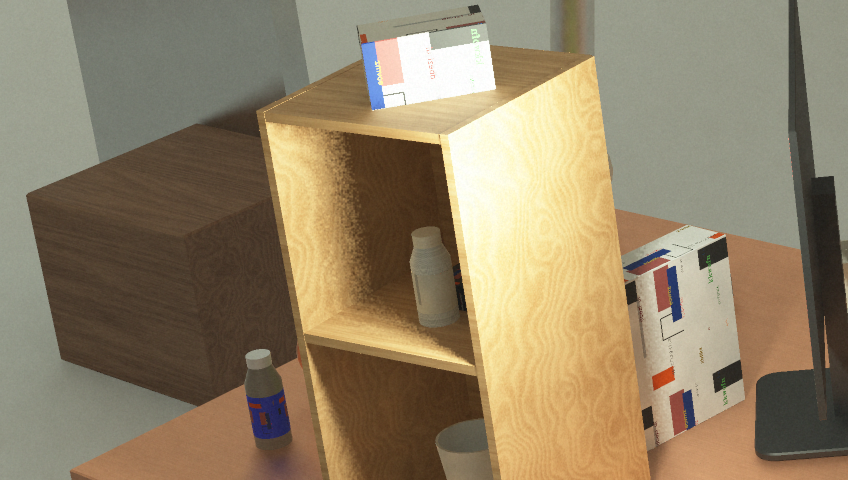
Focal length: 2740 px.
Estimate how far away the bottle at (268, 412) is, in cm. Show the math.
Real span ≈ 12.2 cm
Endpoints: (257, 350), (275, 448)
Span in the image = √((275 - 257)² + (448 - 350)²) = 100 px
Depth = focal length × real span / span in the image = 2740 × 12.2 / 100 = 334.3 cm
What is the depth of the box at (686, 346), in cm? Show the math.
Real span ≈ 22.4 cm
Endpoints: (671, 232), (697, 424)
Span in the image = √((697 - 671)² + (424 - 232)²) = 194 px
Depth = focal length × real span / span in the image = 2740 × 22.4 / 194 = 316.4 cm
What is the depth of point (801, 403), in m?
3.149
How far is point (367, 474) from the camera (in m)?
3.018
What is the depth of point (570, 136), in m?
2.814
